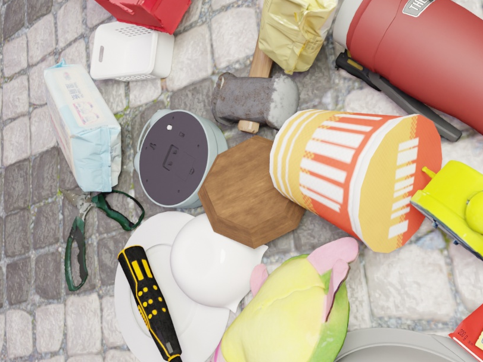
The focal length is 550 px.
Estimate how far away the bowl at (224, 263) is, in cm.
63.3
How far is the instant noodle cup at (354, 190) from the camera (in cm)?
51.9
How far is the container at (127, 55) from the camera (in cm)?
77.0
